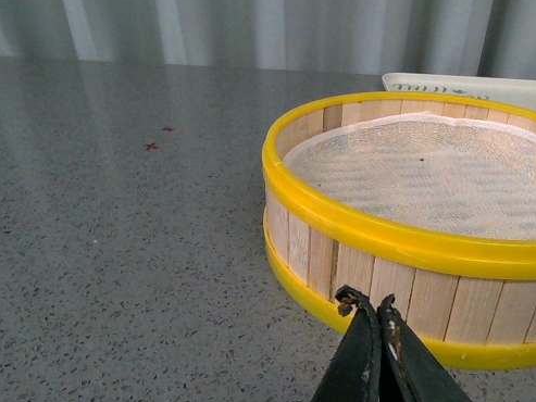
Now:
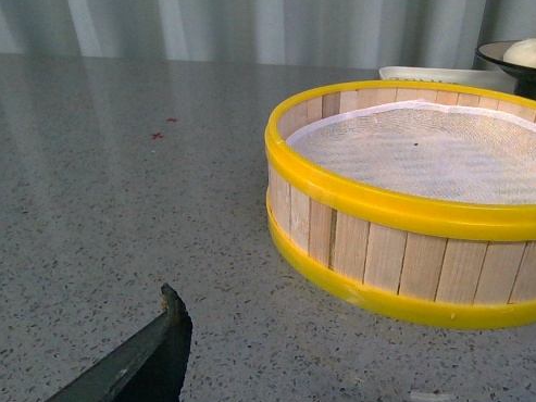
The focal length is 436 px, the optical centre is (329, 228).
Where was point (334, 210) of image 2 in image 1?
[335, 241]
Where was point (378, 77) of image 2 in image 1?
[382, 85]
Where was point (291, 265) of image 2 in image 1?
[289, 294]
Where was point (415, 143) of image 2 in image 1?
[421, 159]
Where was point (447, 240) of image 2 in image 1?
[459, 278]
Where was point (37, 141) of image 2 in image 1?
[26, 152]
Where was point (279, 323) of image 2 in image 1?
[276, 362]
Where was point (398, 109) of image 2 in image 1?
[403, 121]
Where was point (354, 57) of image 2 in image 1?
[357, 62]
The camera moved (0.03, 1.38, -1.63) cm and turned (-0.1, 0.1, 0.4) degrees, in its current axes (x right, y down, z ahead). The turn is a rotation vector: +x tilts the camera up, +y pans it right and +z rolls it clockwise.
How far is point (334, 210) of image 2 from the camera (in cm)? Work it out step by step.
In image 1: (335, 241)
Lens distortion: small
Corrected for the turn = (335, 241) rotated by (0.1, -0.1, -0.4) degrees = (334, 240)
Parallax in y = 240 − 210 = 30 px
Pixels from centre = 240 − 228 = 12 px
Depth = (focal length × move down − pixels from centre × move ahead) / parallax = (436 × 1.38 − 12 × (-1.63)) / 30 = (601.68 − (-19.56)) / 30 = 621.24 / 30 = 20.7 cm
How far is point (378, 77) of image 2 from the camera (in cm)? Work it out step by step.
In image 1: (382, 85)
Lens distortion: small
Corrected for the turn = (382, 85) rotated by (0.1, -0.1, -0.4) degrees = (380, 84)
Parallax in y = 84 − 77 = 7 px, too small to triangulate
Depth ≈ 67.0 cm
